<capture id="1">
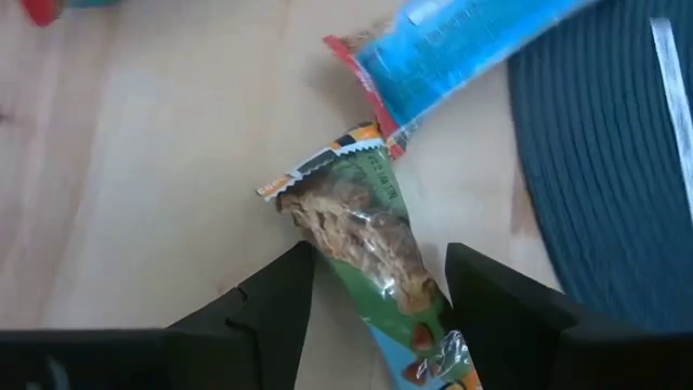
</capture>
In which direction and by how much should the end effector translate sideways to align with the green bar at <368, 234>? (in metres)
Left by 0.005 m.
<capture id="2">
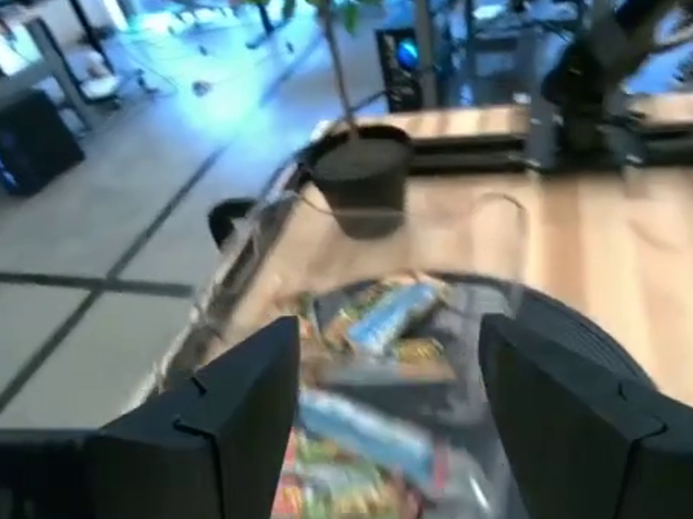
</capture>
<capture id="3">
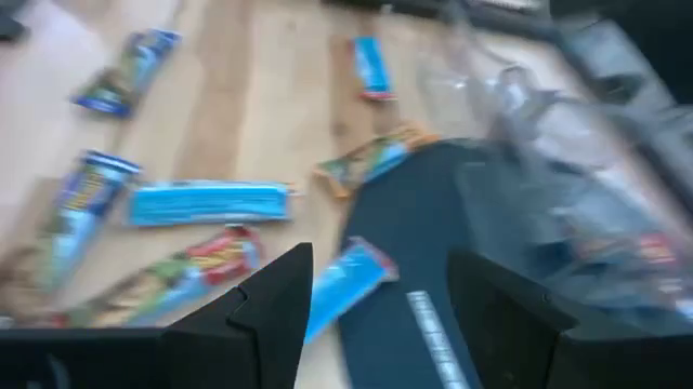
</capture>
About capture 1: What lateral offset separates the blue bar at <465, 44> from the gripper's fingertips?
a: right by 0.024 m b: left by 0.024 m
a
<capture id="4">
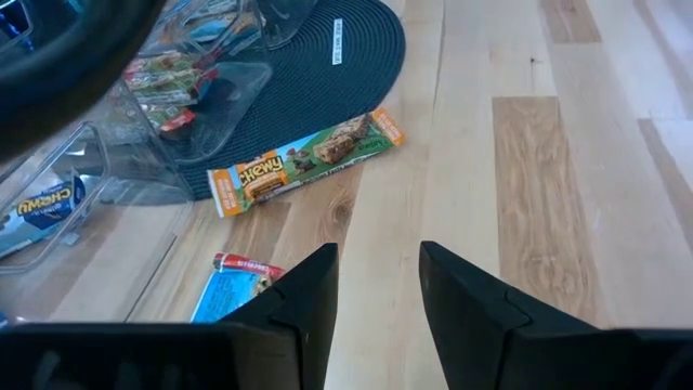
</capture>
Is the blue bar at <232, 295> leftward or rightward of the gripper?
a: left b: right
a
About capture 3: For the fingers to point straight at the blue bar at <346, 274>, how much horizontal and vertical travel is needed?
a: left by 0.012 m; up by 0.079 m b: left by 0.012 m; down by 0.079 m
b
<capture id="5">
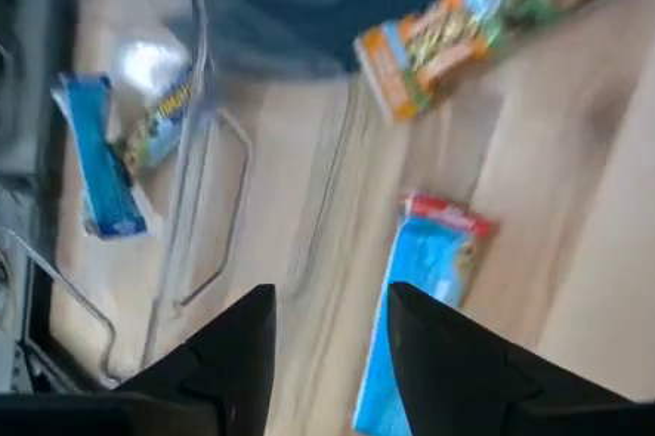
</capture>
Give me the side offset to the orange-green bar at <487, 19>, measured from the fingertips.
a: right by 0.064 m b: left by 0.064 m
a
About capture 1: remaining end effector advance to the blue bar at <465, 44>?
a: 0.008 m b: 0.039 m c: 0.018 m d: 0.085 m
c
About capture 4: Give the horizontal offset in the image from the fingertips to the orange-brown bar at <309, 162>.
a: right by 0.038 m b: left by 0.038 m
b
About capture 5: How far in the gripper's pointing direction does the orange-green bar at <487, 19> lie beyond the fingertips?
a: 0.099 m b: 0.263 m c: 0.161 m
a
